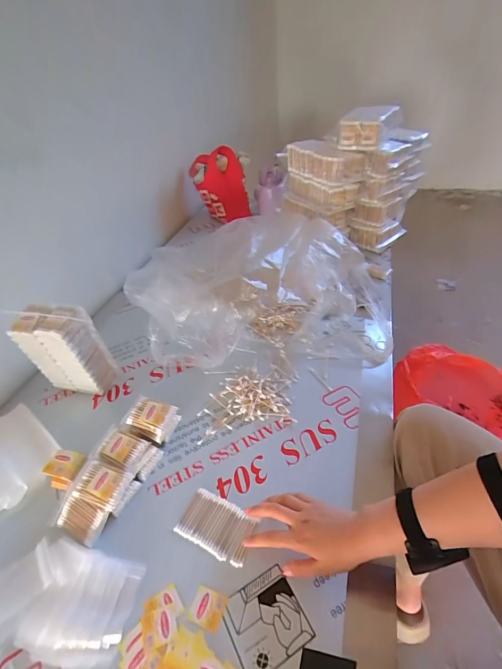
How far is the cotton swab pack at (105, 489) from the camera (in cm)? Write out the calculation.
Endpoints: (80, 471), (123, 496)
Physical size ≈ 7.8 cm
Apparent size = √((123 - 80)² + (496 - 471)²) = 50 px
Focal length ≈ 350 px
Distance = focal length · physical size / apparent size = 350 · 7.8 / 50 = 54.6 cm
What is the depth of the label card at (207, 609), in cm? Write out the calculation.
Endpoints: (216, 591), (199, 627)
Physical size ≈ 5.1 cm
Apparent size = √((216 - 199)² + (627 - 591)²) = 40 px
Distance = focal length · physical size / apparent size = 350 · 5.1 / 40 = 44.6 cm
